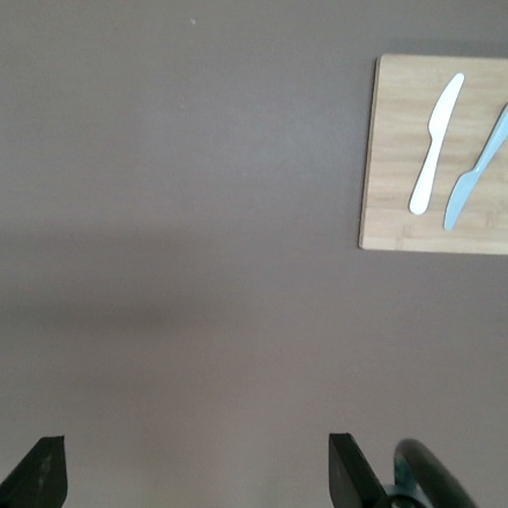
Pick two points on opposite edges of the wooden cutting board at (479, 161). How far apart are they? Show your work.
Actual size: about 23.9 cm
Endpoints: (476, 251), (483, 59)
Apparent size = sqrt((483 - 476)^2 + (251 - 59)^2) = 192 px
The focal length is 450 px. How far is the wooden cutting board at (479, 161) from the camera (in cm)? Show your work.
Distance = focal length * actual size / apparent size = 450 * 23.9 / 192 = 56.0 cm
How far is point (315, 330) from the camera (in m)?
0.62
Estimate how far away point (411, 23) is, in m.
0.54
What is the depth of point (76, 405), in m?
0.64
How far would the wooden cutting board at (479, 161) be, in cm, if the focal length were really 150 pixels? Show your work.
Distance = focal length * actual size / apparent size = 150 * 23.9 / 192 = 18.7 cm
